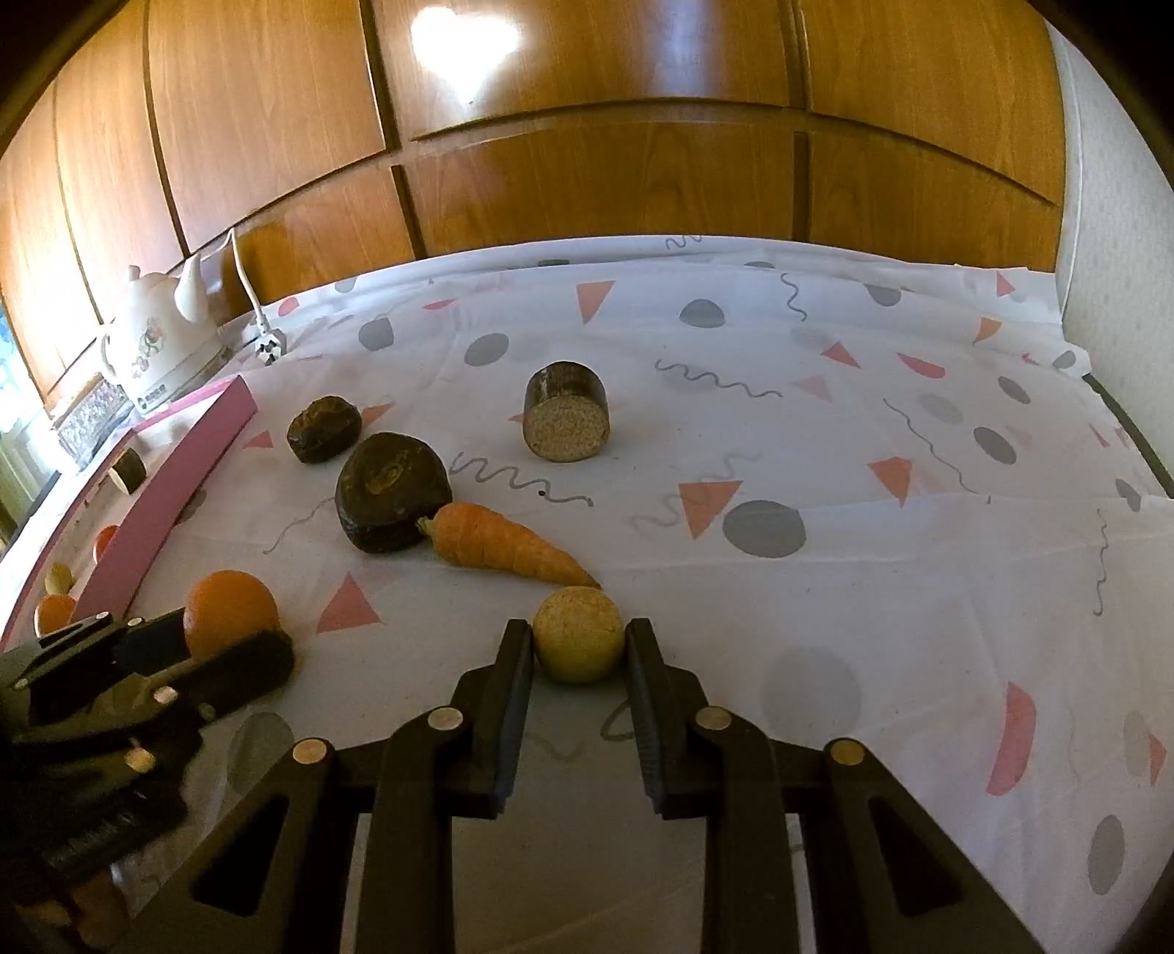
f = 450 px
how far away is the carrot located at x=500, y=545 from the small tan ball-shaped fruit located at x=578, y=635
Answer in inches.
=> 1.8 inches.
How far off is the carrot located at x=500, y=545 from whoever took this picture in inches?
=> 5.5 inches.
What width must the gripper clear to close on the small tan ball-shaped fruit located at x=578, y=635 in inches?
=> 0.9 inches.
